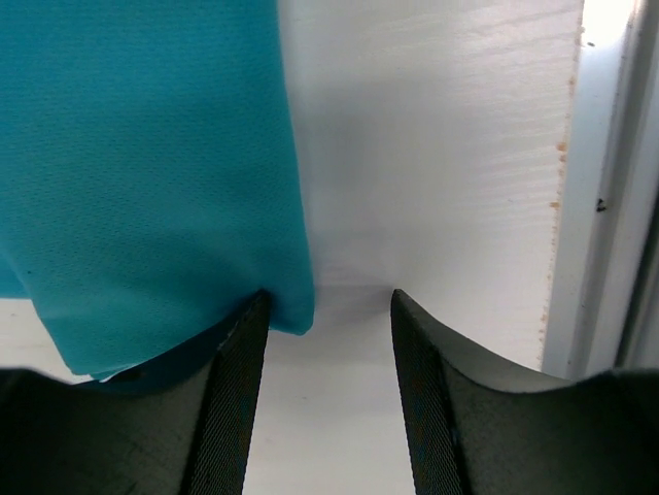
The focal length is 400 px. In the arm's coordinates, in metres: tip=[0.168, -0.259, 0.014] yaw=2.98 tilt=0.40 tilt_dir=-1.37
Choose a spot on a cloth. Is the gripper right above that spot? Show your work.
Cloth: at (151, 205)
Going straight down, the gripper lands at: (327, 288)
Error right in the picture ≈ -0.056 m
Error up in the picture ≈ 0.037 m
Picture right, in the arm's axes = (cos(yaw), sin(yaw)) = (cos(2.98), sin(2.98)) = (-0.987, 0.161)
Picture up, in the arm's axes = (-sin(yaw), cos(yaw)) = (-0.161, -0.987)
Move = error right * picture right + error up * picture up = -0.056 * (-0.987, 0.161) + 0.037 * (-0.161, -0.987) = (0.049, -0.046) m
New position = tip + move = (0.168, -0.259) + (0.049, -0.046) = (0.217, -0.305) m
Length of the move = sqrt(0.049^2 + (-0.046)^2) = 0.067 m
Lined up (within 0.02 m)? 0.067 >= 0.02, so no
